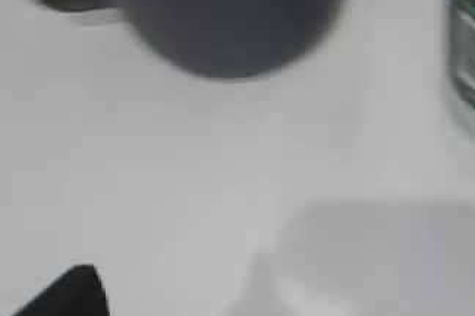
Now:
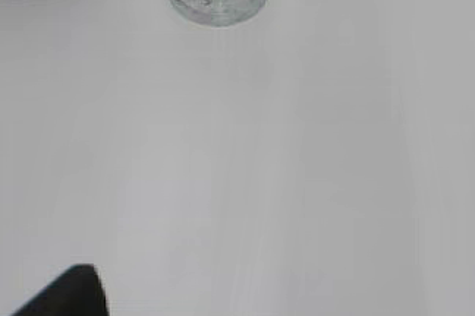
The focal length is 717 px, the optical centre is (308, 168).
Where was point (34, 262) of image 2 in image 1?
out of view
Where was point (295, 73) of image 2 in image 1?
out of view
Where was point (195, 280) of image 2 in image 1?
out of view
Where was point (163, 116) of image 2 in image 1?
out of view
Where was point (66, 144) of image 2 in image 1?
out of view
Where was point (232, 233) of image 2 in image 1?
out of view
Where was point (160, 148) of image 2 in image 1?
out of view
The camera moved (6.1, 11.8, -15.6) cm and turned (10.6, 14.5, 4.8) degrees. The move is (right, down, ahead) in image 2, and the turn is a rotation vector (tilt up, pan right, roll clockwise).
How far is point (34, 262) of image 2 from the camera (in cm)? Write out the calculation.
Same point in image 1: out of view, so can't triangulate
Depth by eye ≈ 31.2 cm
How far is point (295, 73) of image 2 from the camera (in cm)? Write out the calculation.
Same point in image 1: out of view, so can't triangulate
Depth by eye ≈ 38.0 cm
